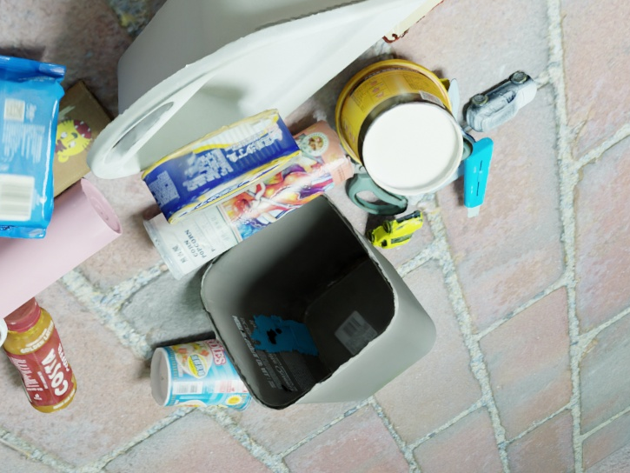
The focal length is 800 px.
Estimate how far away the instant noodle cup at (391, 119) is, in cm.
78.0
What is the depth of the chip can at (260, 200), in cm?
82.4
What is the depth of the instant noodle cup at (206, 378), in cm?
100.0
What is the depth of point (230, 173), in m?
0.674
